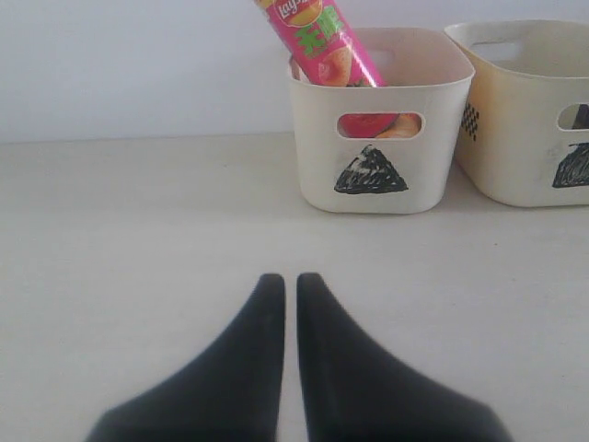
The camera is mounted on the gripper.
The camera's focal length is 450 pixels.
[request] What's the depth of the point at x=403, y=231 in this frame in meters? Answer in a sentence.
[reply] I'd say 0.454m.
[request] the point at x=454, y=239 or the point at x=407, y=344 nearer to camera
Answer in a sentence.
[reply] The point at x=407, y=344 is nearer the lens.
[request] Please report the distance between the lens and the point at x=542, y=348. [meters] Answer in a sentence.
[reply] It's roughly 0.329m from the lens.
